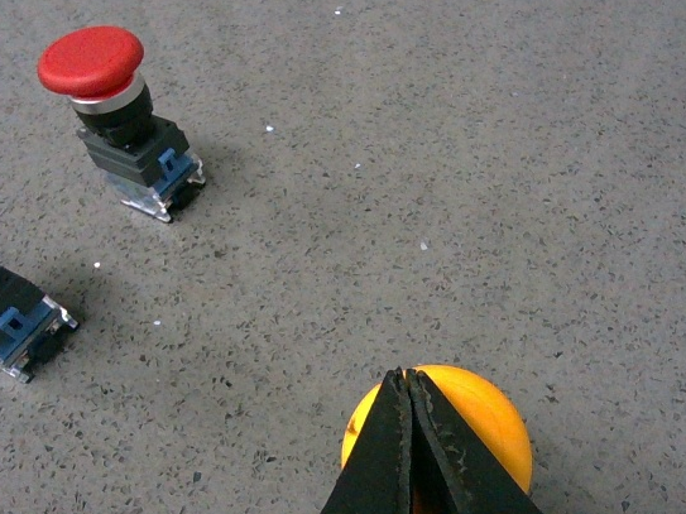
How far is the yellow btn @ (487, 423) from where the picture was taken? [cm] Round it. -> Approximately 10 cm.
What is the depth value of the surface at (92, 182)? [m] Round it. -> I'd say 0.26 m.
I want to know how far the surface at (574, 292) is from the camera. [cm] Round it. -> Roughly 21 cm.
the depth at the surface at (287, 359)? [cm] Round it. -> Maybe 20 cm.
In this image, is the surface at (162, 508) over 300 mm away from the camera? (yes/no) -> no
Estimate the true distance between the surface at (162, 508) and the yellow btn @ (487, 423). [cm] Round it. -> Close to 13 cm.
